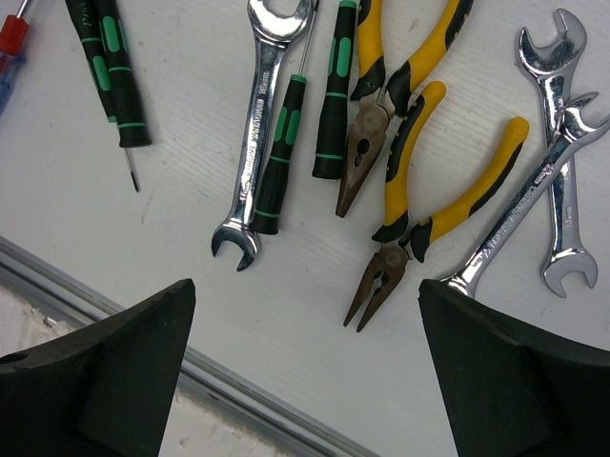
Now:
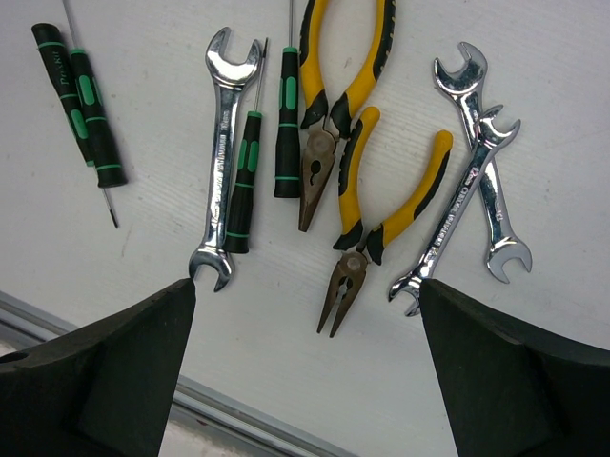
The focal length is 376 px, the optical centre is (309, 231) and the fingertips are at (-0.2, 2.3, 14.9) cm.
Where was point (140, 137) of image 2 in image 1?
[167, 93]
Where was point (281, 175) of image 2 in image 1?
[322, 152]
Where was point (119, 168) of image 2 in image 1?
[143, 128]
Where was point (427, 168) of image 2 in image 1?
[492, 159]
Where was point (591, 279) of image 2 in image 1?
out of view
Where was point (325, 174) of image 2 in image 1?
[373, 156]
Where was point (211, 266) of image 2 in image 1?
[235, 243]
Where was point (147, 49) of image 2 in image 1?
out of view
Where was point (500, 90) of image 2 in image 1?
[596, 74]
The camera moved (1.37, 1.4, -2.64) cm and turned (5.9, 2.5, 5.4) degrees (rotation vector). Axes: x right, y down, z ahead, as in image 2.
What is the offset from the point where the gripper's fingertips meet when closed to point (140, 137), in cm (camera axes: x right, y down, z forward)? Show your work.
Match in image 1: (167, 93)
Lens distortion: small
With the camera's turn undone = (167, 93) rotated by (-5.9, -2.5, -5.4) degrees = (142, 148)
Shift in y = 148 − 137 = 11 px
Pixels from centre = 148 − 231 = -83 px
Depth = (focal length × move down − pixels from centre × move ahead) ÷ shift = (376 × 1.4 − (-83) × (-2.64)) ÷ 11 = (526.4 − 219.12) ÷ 11 = 307.28 ÷ 11 = 27.9 cm
Right of the camera ≈ -12.7 cm
Down from the camera ≈ -7.0 cm
Offset = (right, down, depth) − fingertips = (-12.7, -7.0, 27.9) − (-0.2, 2.3, 14.9) = (-12.5, -9.3, 13.0) cm
Between the fingers? no
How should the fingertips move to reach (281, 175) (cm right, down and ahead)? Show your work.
Match in image 1: (322, 152)
Lens distortion: small
With the camera's turn undone = (322, 152) rotated by (-5.9, -2.5, -5.4) degrees = (300, 192)
Shift in x = 300 − 281 = 19 px
Pixels from centre = 300 − 309 = -9 px
Depth = (focal length × move right − pixels from centre × move ahead) ÷ shift = (376 × 1.37 − (-9) × (-2.64)) ÷ 19 = (515.12 − 23.76) ÷ 19 = 491.36 ÷ 19 = 25.9 cm
Right of the camera = (x − centre x) × depth ÷ focal length = (281 − 309) × 25.9 ÷ 376 = -1.9 cm
Down from the camera = (y − centre y) × depth ÷ focal length = (175 − 231) × 25.9 ÷ 376 = -3.9 cm
Offset = (right, down, depth) − fingertips = (-1.9, -3.9, 25.9) − (-0.2, 2.3, 14.9) = (-1.7, -6.2, 11.0) cm
Between the fingers? no
